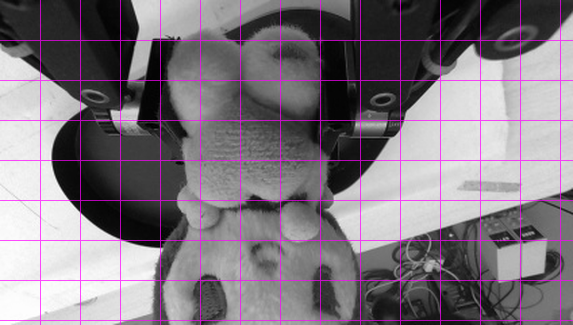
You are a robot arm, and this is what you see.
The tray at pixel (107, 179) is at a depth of 11 in.
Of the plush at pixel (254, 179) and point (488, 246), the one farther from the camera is point (488, 246).
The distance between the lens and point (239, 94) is 2 in.
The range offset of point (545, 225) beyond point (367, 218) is 35 in.
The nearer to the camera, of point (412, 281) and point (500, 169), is point (500, 169).
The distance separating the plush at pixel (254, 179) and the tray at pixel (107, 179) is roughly 11 in.
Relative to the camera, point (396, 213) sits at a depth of 13 in.
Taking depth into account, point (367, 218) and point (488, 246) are 43 in apart.
